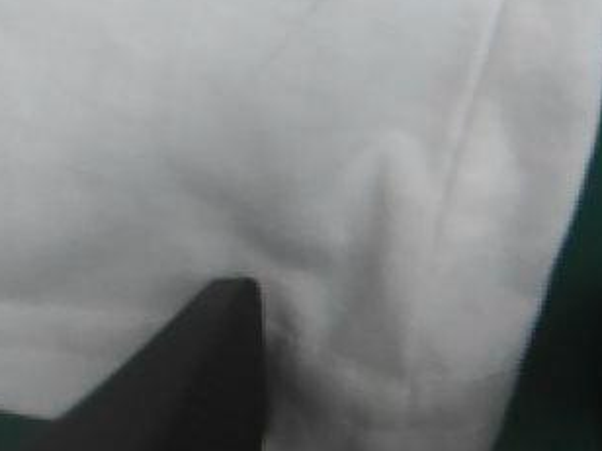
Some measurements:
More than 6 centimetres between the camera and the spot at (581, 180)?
Yes.

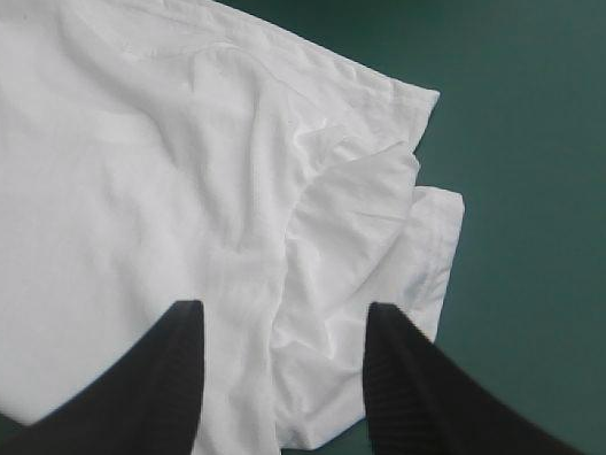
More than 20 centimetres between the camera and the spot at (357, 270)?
Yes.

